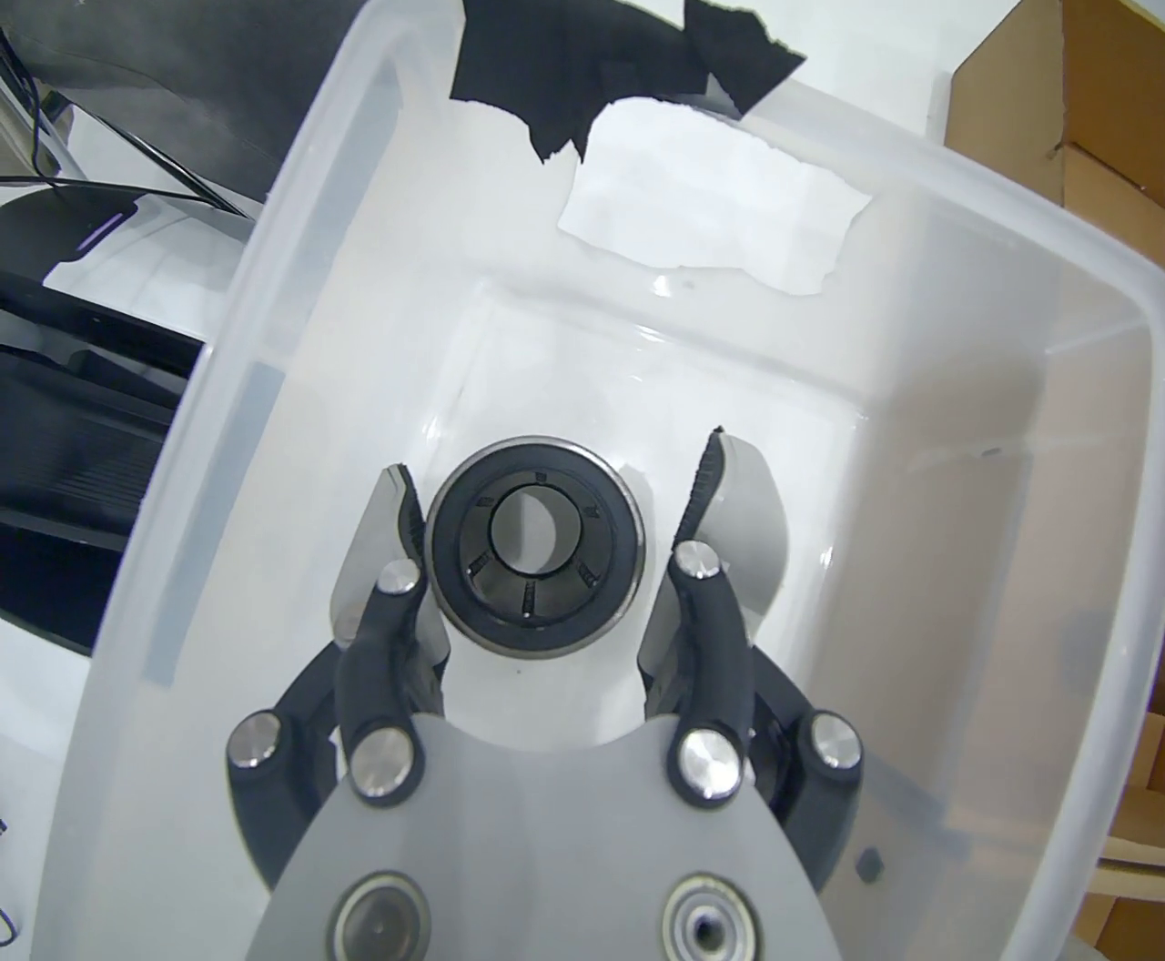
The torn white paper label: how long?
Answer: I'd put the torn white paper label at 2.8 inches.
